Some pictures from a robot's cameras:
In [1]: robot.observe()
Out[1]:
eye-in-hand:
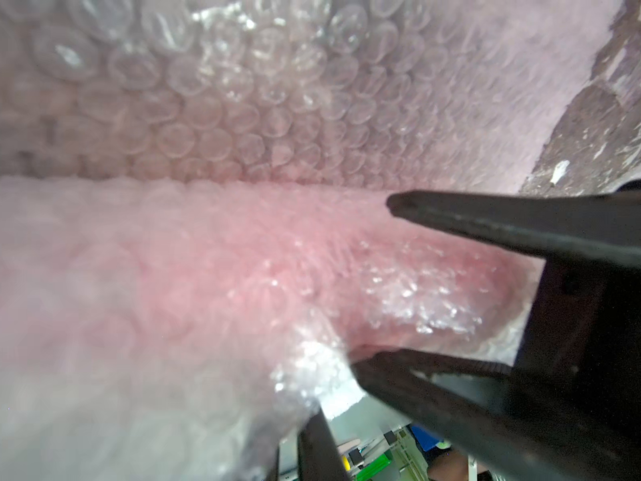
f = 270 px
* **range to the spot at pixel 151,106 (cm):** 6
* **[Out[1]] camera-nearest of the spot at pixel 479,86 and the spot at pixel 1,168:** spot at pixel 1,168
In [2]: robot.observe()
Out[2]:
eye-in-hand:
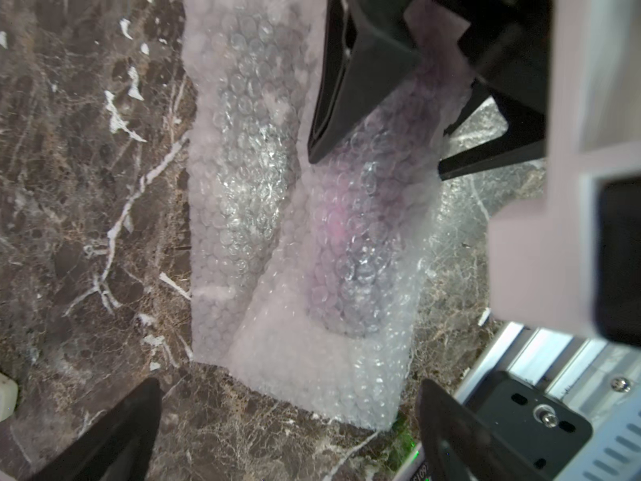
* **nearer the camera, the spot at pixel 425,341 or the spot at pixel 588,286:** spot at pixel 588,286
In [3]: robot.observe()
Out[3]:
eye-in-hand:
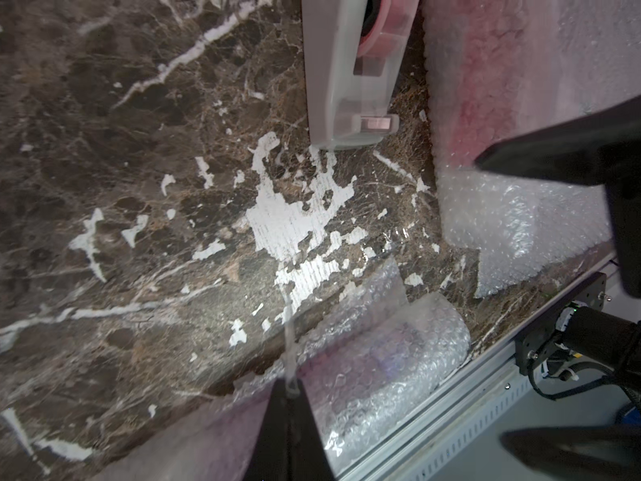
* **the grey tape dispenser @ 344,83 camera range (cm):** 17
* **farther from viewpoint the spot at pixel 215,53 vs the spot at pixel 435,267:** spot at pixel 435,267
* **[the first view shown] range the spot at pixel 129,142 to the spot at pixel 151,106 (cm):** 1
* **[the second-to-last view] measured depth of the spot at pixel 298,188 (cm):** 19
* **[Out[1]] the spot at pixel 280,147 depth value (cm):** 9
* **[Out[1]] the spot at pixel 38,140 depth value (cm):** 5
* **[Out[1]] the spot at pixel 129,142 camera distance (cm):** 6
